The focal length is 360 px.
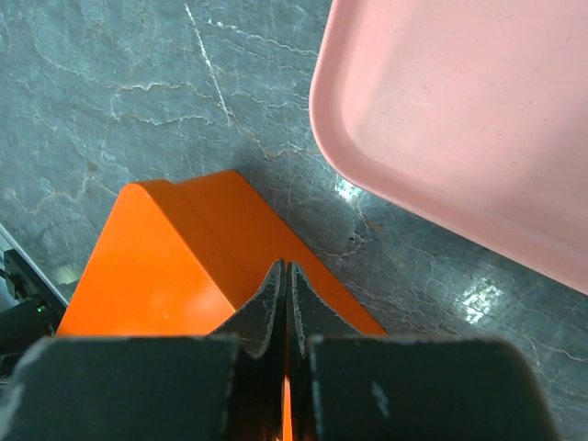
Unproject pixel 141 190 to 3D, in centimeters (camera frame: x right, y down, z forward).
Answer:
(-6.5, -1.3, 15.3)

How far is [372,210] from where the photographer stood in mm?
167

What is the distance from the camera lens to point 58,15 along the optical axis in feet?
0.834

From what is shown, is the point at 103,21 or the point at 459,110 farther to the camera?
the point at 103,21

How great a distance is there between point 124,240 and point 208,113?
0.085m

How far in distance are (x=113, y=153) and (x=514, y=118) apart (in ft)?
0.836

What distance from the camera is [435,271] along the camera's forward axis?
15.8 cm

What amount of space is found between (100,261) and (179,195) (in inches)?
2.52

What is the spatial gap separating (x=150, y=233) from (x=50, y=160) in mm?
237

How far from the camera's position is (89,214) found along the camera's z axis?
313mm

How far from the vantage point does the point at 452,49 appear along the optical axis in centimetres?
12.9

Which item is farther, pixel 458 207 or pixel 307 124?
pixel 307 124

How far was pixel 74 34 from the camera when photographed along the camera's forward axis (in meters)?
0.251

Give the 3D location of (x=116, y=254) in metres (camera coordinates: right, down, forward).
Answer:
(-0.087, 0.017, 0.177)

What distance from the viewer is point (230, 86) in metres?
0.190

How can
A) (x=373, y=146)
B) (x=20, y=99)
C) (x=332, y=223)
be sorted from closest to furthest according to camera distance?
(x=373, y=146), (x=332, y=223), (x=20, y=99)

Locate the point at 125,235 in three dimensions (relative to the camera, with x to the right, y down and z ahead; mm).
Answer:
(-78, 7, 168)

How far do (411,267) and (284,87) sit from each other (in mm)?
104

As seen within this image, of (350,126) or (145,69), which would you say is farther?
(145,69)

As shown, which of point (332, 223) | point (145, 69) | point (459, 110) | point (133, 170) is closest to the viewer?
point (459, 110)

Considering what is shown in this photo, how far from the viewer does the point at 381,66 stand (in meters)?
0.144

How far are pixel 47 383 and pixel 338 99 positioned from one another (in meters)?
0.146

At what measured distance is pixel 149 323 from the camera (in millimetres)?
180
